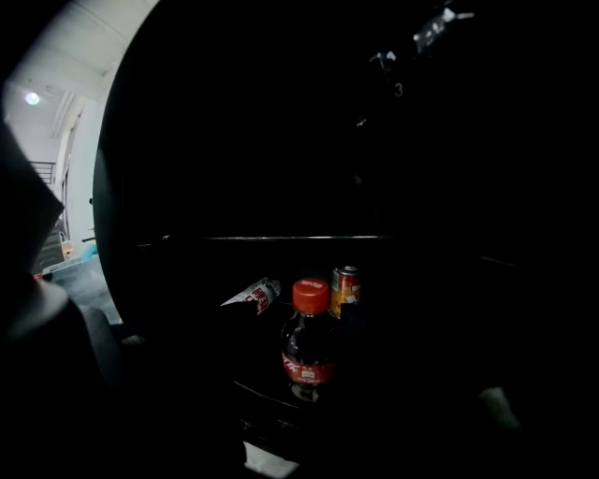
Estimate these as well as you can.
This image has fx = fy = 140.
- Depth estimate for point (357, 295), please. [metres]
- 0.240 m
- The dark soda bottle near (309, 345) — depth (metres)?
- 0.084 m
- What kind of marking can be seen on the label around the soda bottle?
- The red label has white lettering on it.
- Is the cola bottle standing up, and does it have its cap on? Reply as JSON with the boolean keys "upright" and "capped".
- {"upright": true, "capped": true}
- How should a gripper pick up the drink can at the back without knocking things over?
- Move the bottle in front first, then grip the can gently by its sides.
